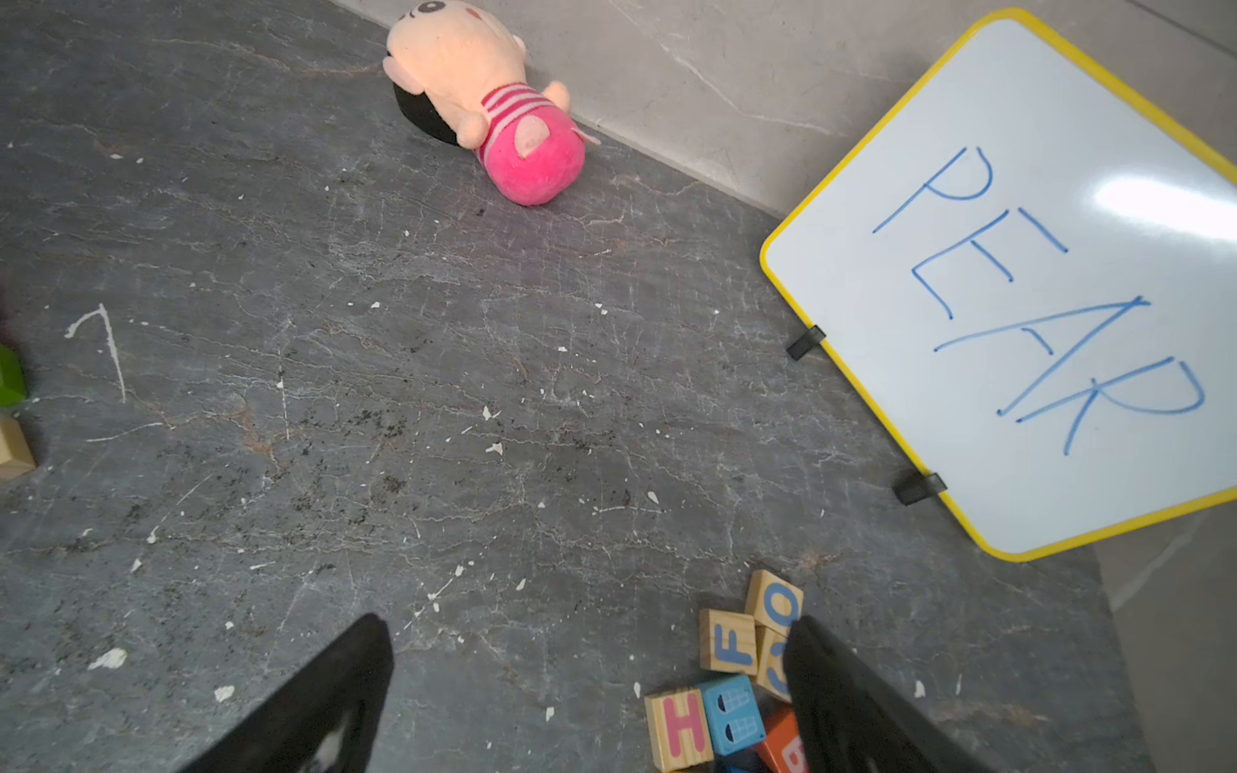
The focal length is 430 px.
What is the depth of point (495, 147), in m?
0.343
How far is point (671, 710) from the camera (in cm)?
23.4
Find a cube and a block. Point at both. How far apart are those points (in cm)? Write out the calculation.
Cube: pixel (732, 712), depth ~ 23.6 cm
Block: pixel (680, 744), depth ~ 22.8 cm
Gap across the image ~ 3.1 cm
Depth gap = 23.6 - 22.8 = 0.8 cm
Total distance = sqrt(gap across the image**2 + depth gap**2) = sqrt(3.1**2 + 0.8**2) = 3.2 cm
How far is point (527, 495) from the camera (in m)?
0.280
